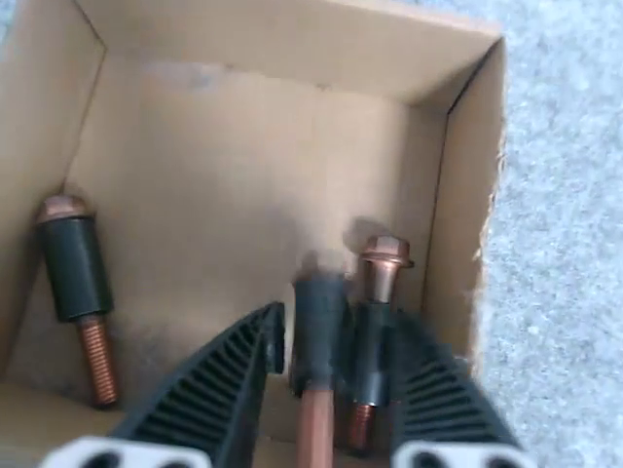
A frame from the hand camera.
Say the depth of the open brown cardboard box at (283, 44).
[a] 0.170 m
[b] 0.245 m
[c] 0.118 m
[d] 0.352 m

[a] 0.170 m

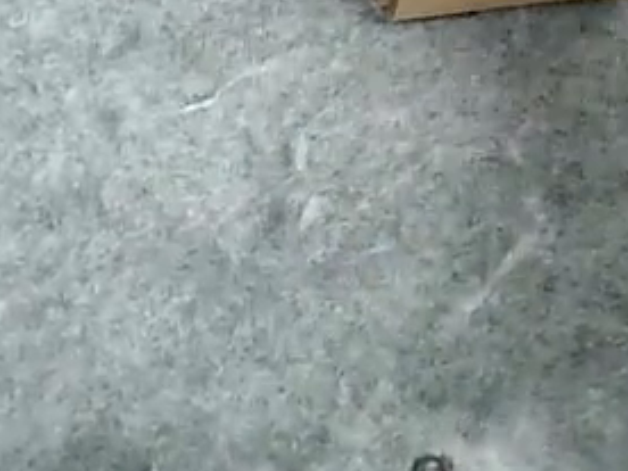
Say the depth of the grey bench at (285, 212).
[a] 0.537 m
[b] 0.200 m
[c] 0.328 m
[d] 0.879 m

[b] 0.200 m

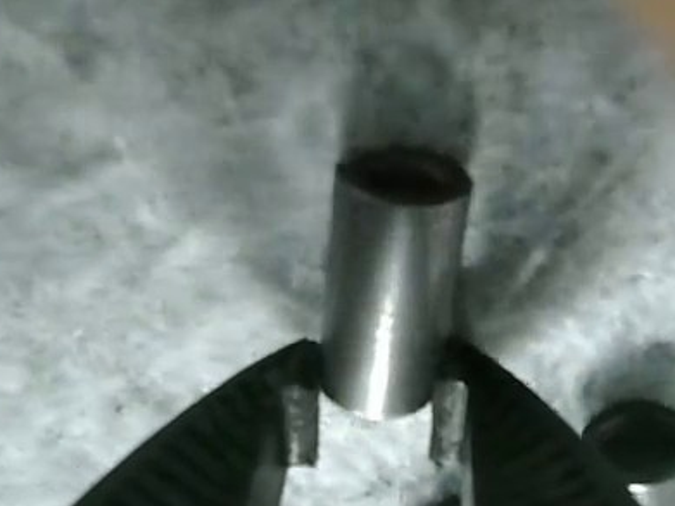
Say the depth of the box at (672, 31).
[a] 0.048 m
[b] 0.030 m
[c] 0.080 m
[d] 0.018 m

[a] 0.048 m

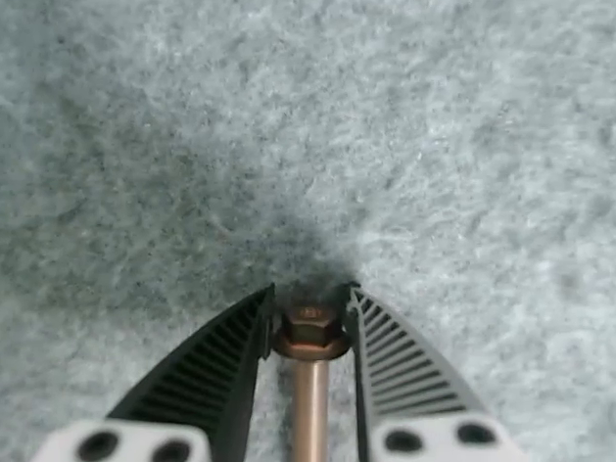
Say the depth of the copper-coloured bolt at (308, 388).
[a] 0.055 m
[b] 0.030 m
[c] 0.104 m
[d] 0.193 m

[c] 0.104 m

